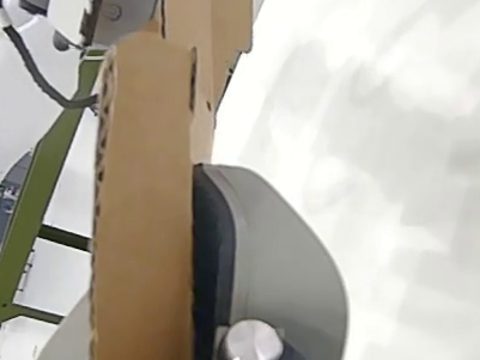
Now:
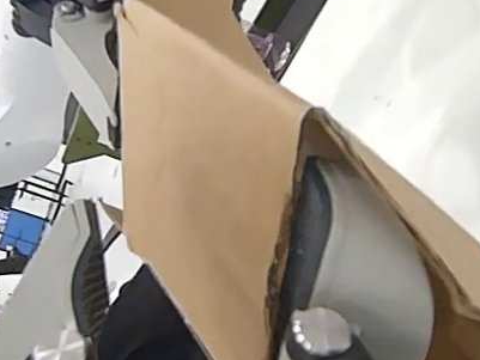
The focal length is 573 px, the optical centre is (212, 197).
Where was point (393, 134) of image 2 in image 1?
hidden
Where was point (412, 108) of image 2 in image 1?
hidden
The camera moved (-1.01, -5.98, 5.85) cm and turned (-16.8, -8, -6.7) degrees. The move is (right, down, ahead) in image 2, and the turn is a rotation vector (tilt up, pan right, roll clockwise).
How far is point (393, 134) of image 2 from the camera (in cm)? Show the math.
Match in image 1: hidden, so can't triangulate
Estimated depth: about 41.0 cm
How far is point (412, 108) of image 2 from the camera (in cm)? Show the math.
Match in image 1: hidden, so can't triangulate
Estimated depth: about 39.8 cm
